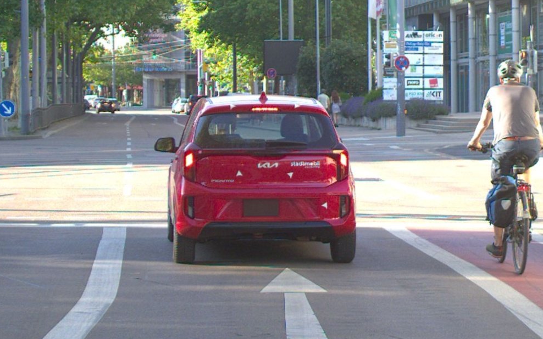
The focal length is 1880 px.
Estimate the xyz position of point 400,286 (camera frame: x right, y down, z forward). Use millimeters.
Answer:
(1028, 919, 14949)

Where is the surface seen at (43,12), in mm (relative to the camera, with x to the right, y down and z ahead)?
(-8827, -6041, 73102)

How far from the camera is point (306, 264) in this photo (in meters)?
16.6

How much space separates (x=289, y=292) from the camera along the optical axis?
14.4 meters

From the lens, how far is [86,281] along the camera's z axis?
15.3 metres

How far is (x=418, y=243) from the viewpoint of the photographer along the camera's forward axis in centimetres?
1908

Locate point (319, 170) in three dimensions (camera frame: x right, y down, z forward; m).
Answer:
(0.41, 0.01, 16.25)

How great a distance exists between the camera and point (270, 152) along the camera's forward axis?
1631 centimetres

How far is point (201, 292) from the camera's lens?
14.4m

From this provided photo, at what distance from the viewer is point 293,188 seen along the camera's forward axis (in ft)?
53.3

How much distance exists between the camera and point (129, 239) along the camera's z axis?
765 inches

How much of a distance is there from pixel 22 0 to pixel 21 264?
194ft

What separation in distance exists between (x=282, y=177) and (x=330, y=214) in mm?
529

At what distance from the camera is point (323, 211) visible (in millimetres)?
16249
